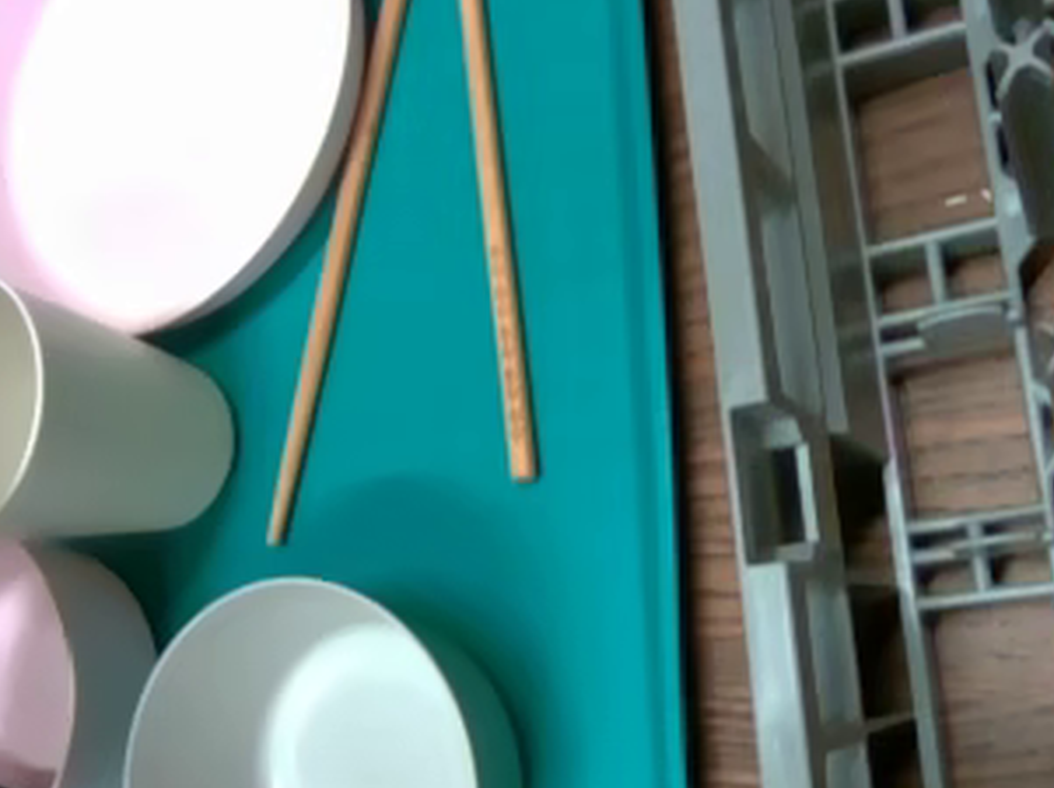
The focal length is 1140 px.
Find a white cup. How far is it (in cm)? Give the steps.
Location: (47, 408)
Edge pixels: (45, 541), (52, 306)
Span in the image = √((52 − 45)² + (541 − 306)²) = 235 px
Actual span ≈ 6.8 cm
Distance = focal length × actual span / span in the image = 1140 × 6.8 / 235 = 33.0 cm
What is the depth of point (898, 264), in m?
0.29
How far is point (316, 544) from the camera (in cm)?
36.6
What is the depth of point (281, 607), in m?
0.33
